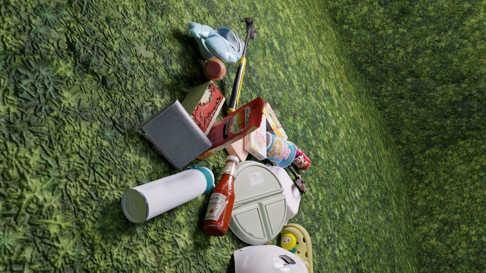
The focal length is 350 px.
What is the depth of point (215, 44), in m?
0.940
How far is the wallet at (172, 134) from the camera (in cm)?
75.4
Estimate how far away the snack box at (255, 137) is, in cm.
105.8
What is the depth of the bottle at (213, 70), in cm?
93.2
